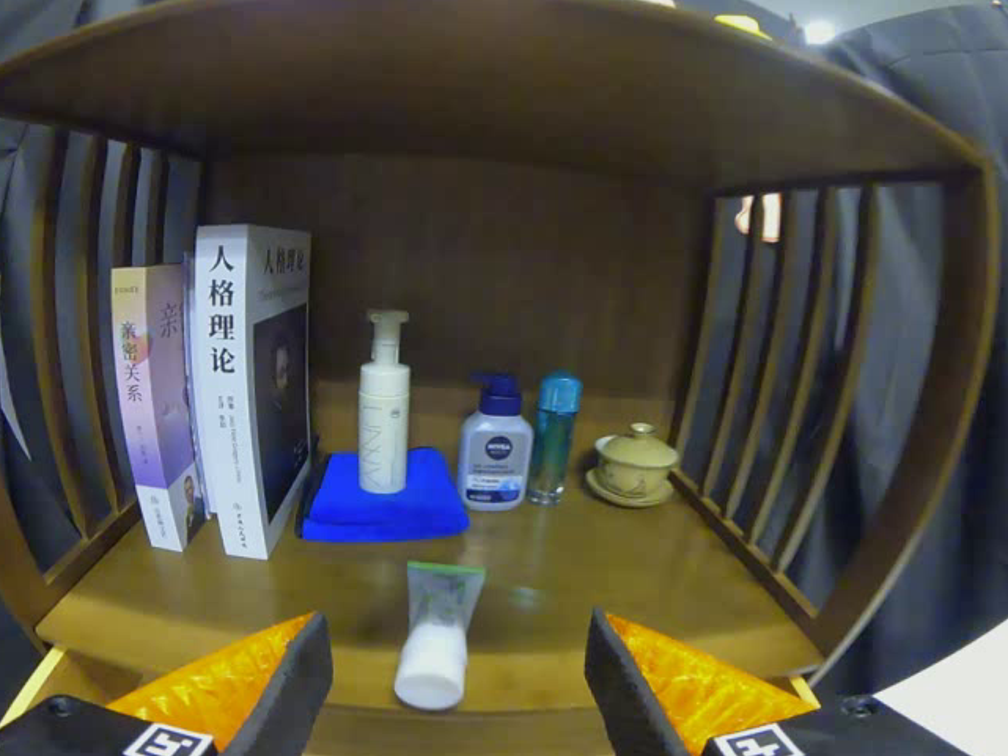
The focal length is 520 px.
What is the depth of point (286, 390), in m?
0.40
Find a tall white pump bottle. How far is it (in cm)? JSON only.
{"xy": [384, 374], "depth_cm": 41.8}
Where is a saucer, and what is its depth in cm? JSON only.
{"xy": [650, 500], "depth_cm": 46.7}
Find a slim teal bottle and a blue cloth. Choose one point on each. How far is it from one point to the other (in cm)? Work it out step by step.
Slim teal bottle: at (559, 387), depth ≈ 43.3 cm
Blue cloth: at (349, 516), depth ≈ 39.4 cm
Gap in the image plane ≈ 20.8 cm
Depth gap = 43.3 - 39.4 = 3.9 cm
Total distance = √(gap in the image plane² + depth gap²) = √(20.8² + 3.9²) = 21.2 cm
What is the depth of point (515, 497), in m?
0.46
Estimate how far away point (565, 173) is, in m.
0.46
